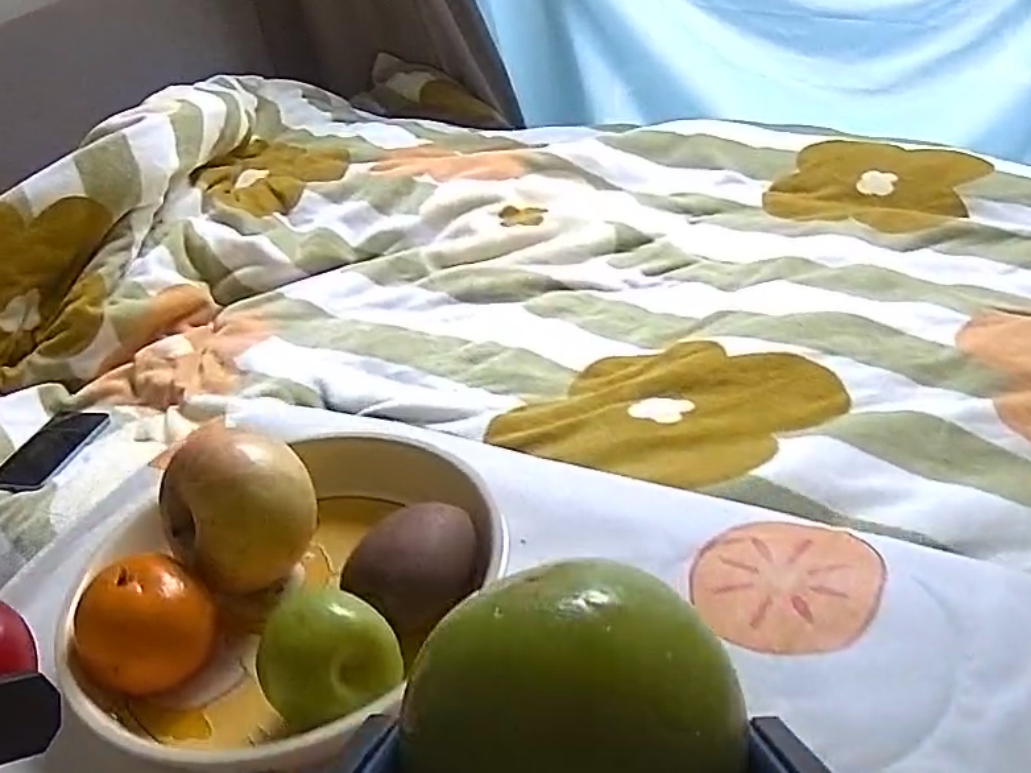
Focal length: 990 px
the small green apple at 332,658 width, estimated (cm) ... 5.2
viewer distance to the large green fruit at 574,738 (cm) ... 11.9
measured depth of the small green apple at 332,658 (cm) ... 33.3
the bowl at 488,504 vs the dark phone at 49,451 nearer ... bowl
